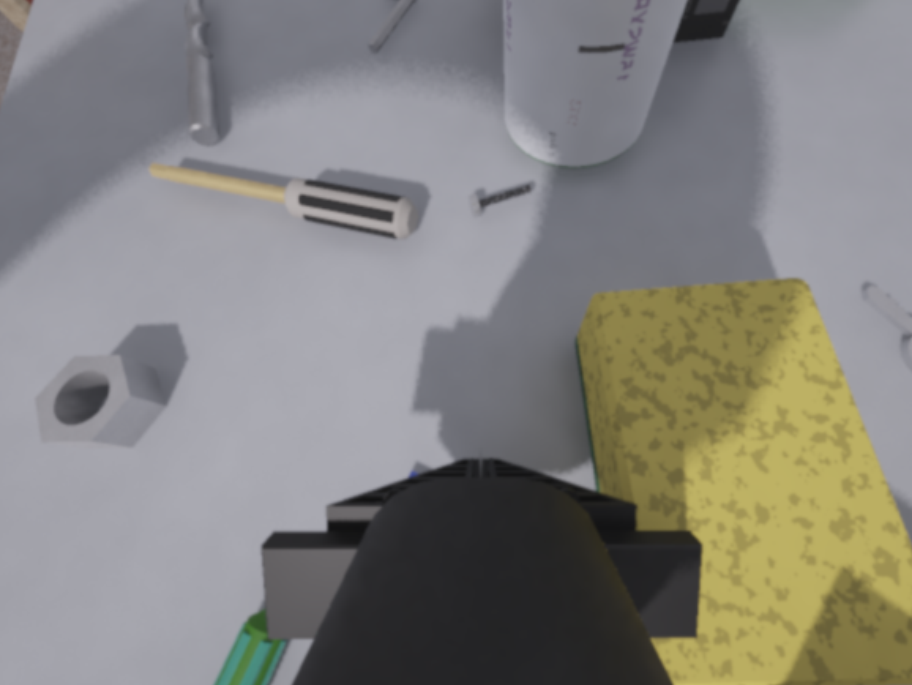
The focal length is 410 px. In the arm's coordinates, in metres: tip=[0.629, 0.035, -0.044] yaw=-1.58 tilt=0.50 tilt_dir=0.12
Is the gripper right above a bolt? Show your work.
Bolt: at (496, 199)
Spot straight below the gripper: (481, 475)
Offset right in the image ≈ 0.008 m
Offset up in the image ≈ 0.116 m
Image right, in the arm's axes = (cos(yaw), sin(yaw)) = (cos(-1.58), sin(-1.58)) = (-0.009, -1.000)
Image up, in the arm's axes = (-sin(yaw), cos(yaw)) = (1.000, -0.009)
Move = offset right · image right + offset up · image up = 0.008 · (-0.009, -1.000) + 0.116 · (1.000, -0.009) = (0.116, -0.009) m
Target = tip + move = (0.629, 0.035) + (0.116, -0.009) = (0.745, 0.026) m
Distance to move = √(0.116² + (-0.009)²) = 0.116 m
Lined up (within 0.02 m)? 0.116 ≥ 0.02, so no
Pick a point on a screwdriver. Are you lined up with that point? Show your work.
Screwdriver: at (314, 201)
Spot straight below the gripper: (481, 475)
Offset right in the image ≈ -0.069 m
Offset up in the image ≈ 0.110 m
Image right, in the arm's axes = (cos(yaw), sin(yaw)) = (cos(-1.58), sin(-1.58)) = (-0.009, -1.000)
Image up, in the arm's axes = (-sin(yaw), cos(yaw)) = (1.000, -0.009)
Move = offset right · image right + offset up · image up = -0.069 · (-0.009, -1.000) + 0.110 · (1.000, -0.009) = (0.111, 0.068) m
Target = tip + move = (0.629, 0.035) + (0.111, 0.068) = (0.740, 0.103) m
Distance to move = √(0.111² + 0.068²) = 0.130 m
Lined up (within 0.02 m)? 0.130 ≥ 0.02, so no
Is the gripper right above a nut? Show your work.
Nut: at (87, 396)
Spot straight below the gripper: (481, 475)
Offset right in the image ≈ -0.153 m
Offset up in the image ≈ 0.031 m
Image right, in the arm's axes = (cos(yaw), sin(yaw)) = (cos(-1.58), sin(-1.58)) = (-0.009, -1.000)
Image up, in the arm's axes = (-sin(yaw), cos(yaw)) = (1.000, -0.009)
Move = offset right · image right + offset up · image up = -0.153 · (-0.009, -1.000) + 0.031 · (1.000, -0.009) = (0.032, 0.153) m
Target = tip + move = (0.629, 0.035) + (0.032, 0.153) = (0.661, 0.188) m
Distance to move = √(0.032² + 0.153²) = 0.156 m
Lined up (within 0.02 m)? 0.156 ≥ 0.02, so no
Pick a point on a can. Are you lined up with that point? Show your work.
Can: at (590, 29)
Spot straight below the gripper: (481, 475)
Offset right in the image ≈ 0.041 m
Offset up in the image ≈ 0.133 m
Image right, in the arm's axes = (cos(yaw), sin(yaw)) = (cos(-1.58), sin(-1.58)) = (-0.009, -1.000)
Image up, in the arm's axes = (-sin(yaw), cos(yaw)) = (1.000, -0.009)
Move = offset right · image right + offset up · image up = 0.041 · (-0.009, -1.000) + 0.133 · (1.000, -0.009) = (0.133, -0.042) m
Target = tip + move = (0.629, 0.035) + (0.133, -0.042) = (0.762, -0.007) m
Distance to move = √(0.133² + (-0.042)²) = 0.139 m
Lined up (within 0.02 m)? 0.139 ≥ 0.02, so no
